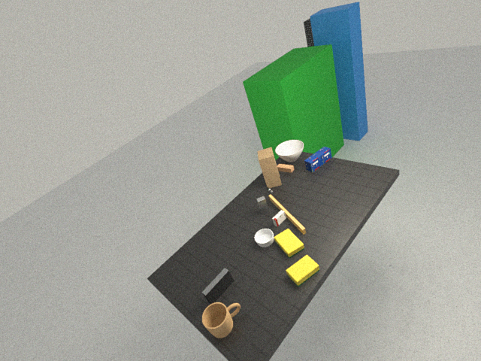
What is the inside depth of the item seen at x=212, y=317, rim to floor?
2.3 in.
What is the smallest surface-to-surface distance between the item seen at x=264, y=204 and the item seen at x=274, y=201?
1.3 in.
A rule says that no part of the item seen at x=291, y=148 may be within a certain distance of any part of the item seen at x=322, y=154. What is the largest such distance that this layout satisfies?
2.4 in.
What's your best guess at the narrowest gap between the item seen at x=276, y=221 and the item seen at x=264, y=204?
2.7 in.
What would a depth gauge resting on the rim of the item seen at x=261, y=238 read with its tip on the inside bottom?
0.9 in.
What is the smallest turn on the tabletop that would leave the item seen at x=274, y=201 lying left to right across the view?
66 degrees.
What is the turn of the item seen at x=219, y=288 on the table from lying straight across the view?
46 degrees.
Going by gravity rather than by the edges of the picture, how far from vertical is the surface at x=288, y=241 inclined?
90 degrees.
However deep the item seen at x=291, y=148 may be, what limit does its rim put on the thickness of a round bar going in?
5.3 in.
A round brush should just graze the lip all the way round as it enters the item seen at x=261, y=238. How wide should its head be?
2.7 in.
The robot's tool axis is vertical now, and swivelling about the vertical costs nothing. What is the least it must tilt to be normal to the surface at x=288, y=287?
0 degrees.
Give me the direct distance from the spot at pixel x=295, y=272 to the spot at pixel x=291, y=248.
3.8 in.
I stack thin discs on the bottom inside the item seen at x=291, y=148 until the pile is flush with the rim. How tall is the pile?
2.4 in.
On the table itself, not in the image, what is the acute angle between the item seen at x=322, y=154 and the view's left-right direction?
35 degrees.
